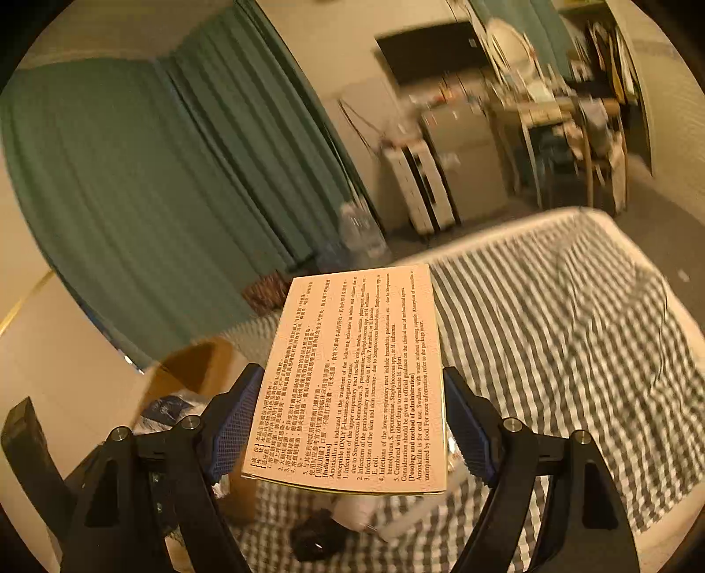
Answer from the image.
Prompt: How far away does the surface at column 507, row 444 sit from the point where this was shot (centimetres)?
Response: ~6.3cm

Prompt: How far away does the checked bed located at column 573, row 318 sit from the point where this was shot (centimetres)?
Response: ~28.4cm

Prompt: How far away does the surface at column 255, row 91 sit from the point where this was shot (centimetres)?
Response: ~150.0cm

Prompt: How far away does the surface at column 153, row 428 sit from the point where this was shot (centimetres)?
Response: ~15.4cm

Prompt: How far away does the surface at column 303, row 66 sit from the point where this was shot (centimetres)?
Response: ~138.5cm

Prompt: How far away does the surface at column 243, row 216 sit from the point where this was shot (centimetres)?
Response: ~196.8cm

